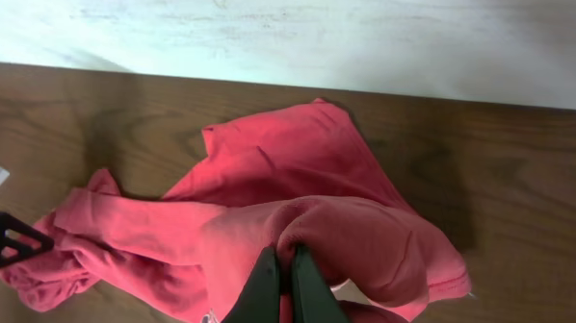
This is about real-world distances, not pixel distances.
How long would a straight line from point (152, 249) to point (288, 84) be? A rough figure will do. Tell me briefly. Just about 30 cm.
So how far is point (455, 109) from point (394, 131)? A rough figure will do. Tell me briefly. That's roughly 8 cm.
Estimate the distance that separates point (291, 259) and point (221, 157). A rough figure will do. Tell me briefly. Roughly 37 cm in a straight line.
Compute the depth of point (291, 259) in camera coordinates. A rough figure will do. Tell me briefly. About 9 cm.
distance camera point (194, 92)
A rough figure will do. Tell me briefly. The depth is 50 cm.
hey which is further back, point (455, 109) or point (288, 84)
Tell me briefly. The more distant is point (288, 84).
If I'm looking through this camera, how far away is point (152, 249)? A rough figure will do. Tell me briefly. It's about 42 cm away.
